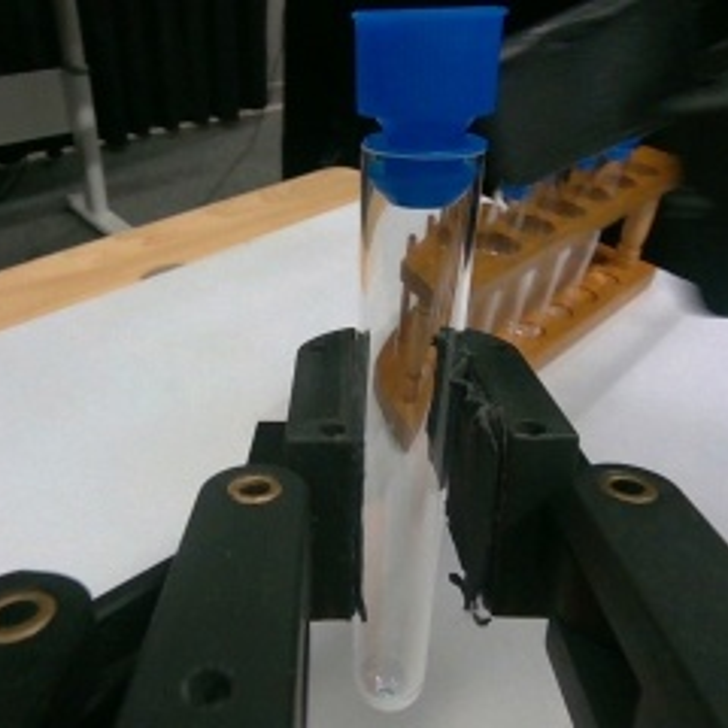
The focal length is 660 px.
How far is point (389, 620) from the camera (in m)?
0.092
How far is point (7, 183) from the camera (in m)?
1.952
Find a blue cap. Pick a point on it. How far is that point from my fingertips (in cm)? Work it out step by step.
Where the fingertips would meet: at (396, 409), depth ≈ 11.4 cm
Blue cap: at (426, 50), depth ≈ 5.8 cm
Ahead = object depth − fingertip depth = 5.8 − 11.4 = -5.6 cm
Right of the fingertips ≈ -0.2 cm
Down from the fingertips ≈ -3.5 cm
Total distance = √(ahead² + right² + down²) = √((-5.6)² + (-0.2)² + (-3.5)²) = 6.6 cm
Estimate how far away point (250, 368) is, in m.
0.340
